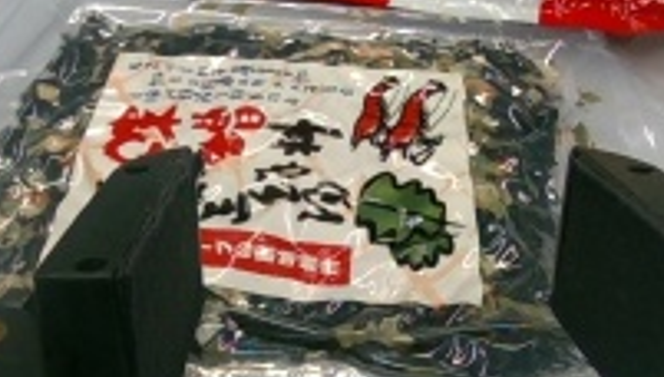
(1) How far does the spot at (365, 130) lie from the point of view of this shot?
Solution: Around 22.7 centimetres.
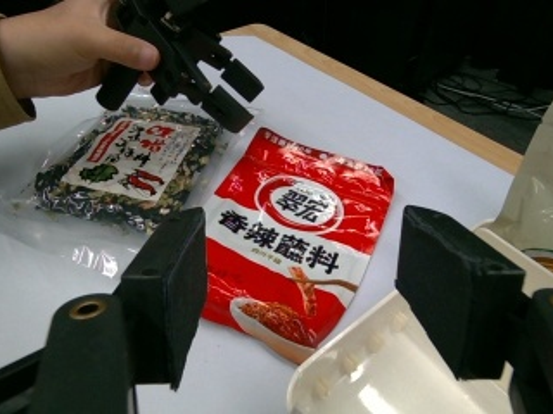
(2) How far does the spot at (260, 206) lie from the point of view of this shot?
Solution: Around 35.1 centimetres.
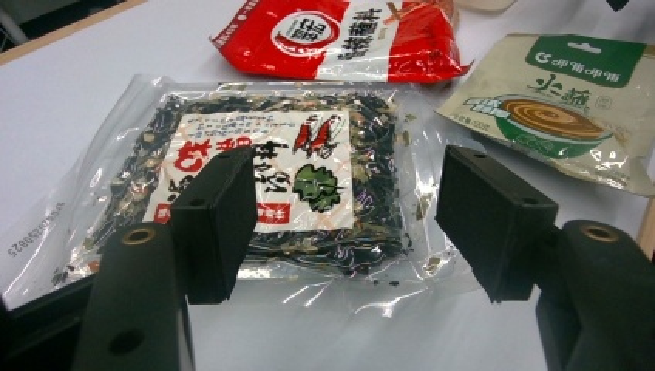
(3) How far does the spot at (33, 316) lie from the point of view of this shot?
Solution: Around 6.3 centimetres.
